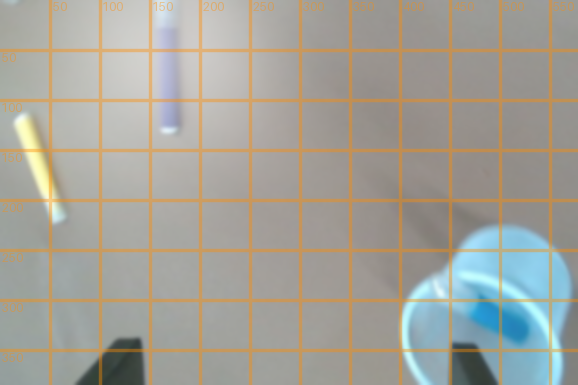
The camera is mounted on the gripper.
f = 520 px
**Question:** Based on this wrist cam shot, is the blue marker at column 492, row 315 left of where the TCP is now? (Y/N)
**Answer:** N

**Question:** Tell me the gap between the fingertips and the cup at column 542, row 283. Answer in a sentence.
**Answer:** The gap from the gripper tips to the cup at column 542, row 283 is around 19.2 cm.

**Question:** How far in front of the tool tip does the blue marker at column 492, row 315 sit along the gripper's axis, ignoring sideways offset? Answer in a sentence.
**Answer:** The blue marker at column 492, row 315 lies ahead of the gripper tips, along the gripper axis, by 15.2 cm.

